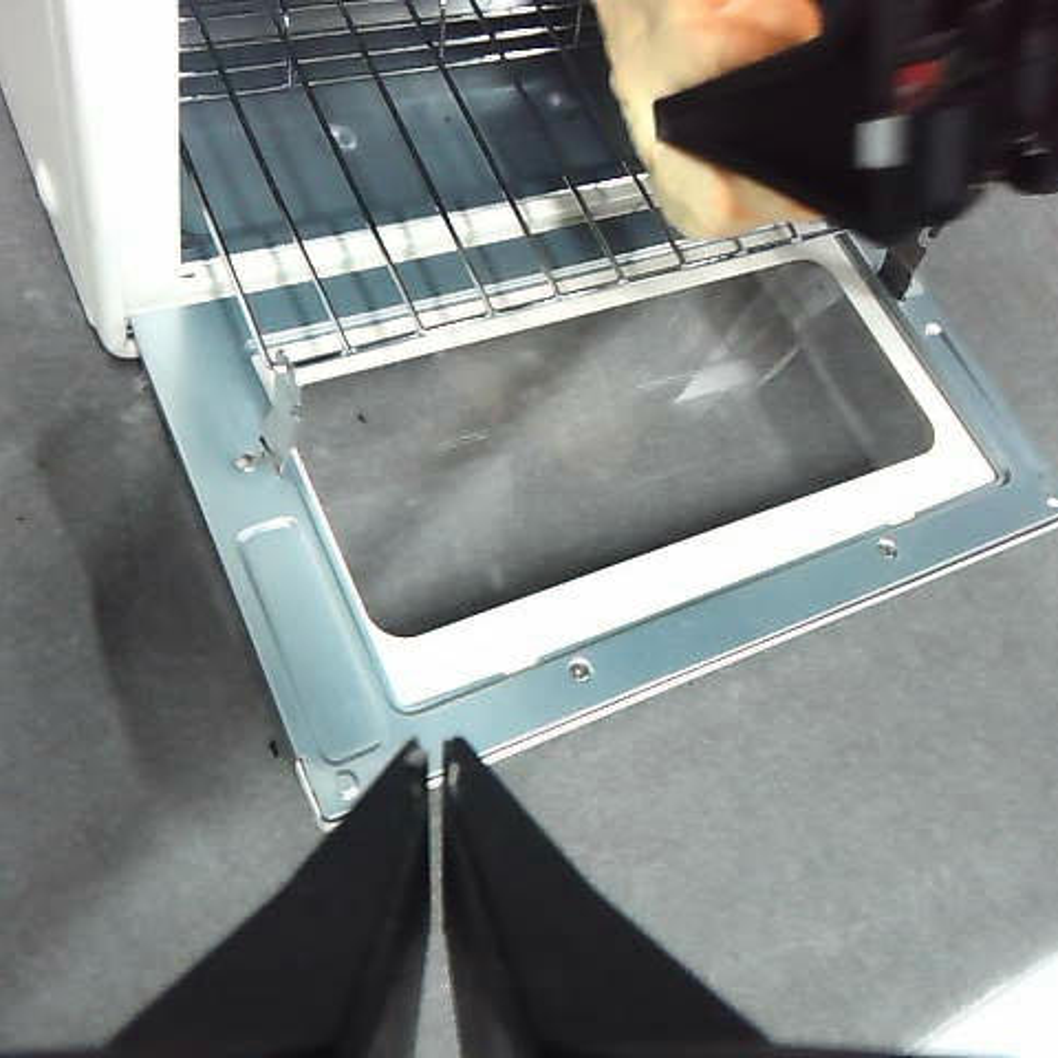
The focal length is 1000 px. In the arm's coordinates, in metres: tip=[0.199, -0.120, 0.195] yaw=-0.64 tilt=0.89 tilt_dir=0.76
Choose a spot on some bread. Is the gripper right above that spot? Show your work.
Bread: at (686, 56)
Where the gripper would land: (315, 928)
Error right in the picture ≈ 0.074 m
Error up in the picture ≈ 0.200 m
Picture right, in the arm's axes = (cos(yaw), sin(yaw)) = (cos(-0.64), sin(-0.64)) = (0.802, -0.597)
Picture up, in the arm's axes = (-sin(yaw), cos(yaw)) = (0.597, 0.802)
Move = error right * picture right + error up * picture up = 0.074 * (0.802, -0.597) + 0.200 * (0.597, 0.802) = (0.179, 0.116) m
New position = tip + move = (0.199, -0.120) + (0.179, 0.116) = (0.378, -0.004) m
Distance to move = sqrt(0.179^2 + 0.116^2) = 0.213 m
Lined up (within 0.02 m)? 0.213 >= 0.02, so no
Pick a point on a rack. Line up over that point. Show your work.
Rack: at (378, 133)
Where the gripper would land: (315, 928)
Error right in the picture ≈ 0.005 m
Error up in the picture ≈ 0.280 m
Picture right, in the arm's axes = (cos(yaw), sin(yaw)) = (cos(-0.64), sin(-0.64)) = (0.802, -0.597)
Picture up, in the arm's axes = (-sin(yaw), cos(yaw)) = (0.597, 0.802)
Move = error right * picture right + error up * picture up = 0.005 * (0.802, -0.597) + 0.280 * (0.597, 0.802) = (0.171, 0.222) m
New position = tip + move = (0.199, -0.120) + (0.171, 0.222) = (0.370, 0.102) m
Distance to move = sqrt(0.171^2 + 0.222^2) = 0.280 m
Already lined up (within 0.02 m)? 0.280 >= 0.02, so no
